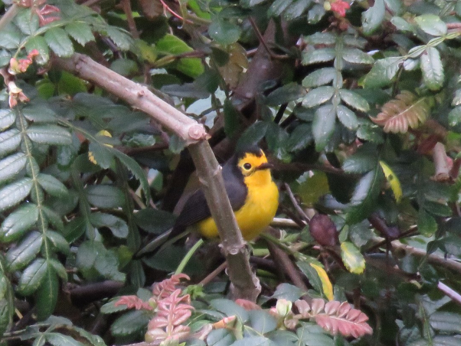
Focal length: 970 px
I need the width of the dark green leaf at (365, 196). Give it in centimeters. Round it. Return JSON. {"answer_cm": 2}
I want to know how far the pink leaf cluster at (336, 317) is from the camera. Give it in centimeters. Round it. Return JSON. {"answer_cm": 73}
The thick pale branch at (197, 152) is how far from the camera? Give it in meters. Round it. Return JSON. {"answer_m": 0.68}
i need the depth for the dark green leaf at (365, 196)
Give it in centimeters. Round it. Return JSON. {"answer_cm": 78}
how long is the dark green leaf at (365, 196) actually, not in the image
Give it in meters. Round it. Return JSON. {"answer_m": 0.05}
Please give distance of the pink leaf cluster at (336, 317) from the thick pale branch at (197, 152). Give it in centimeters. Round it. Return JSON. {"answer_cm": 17}
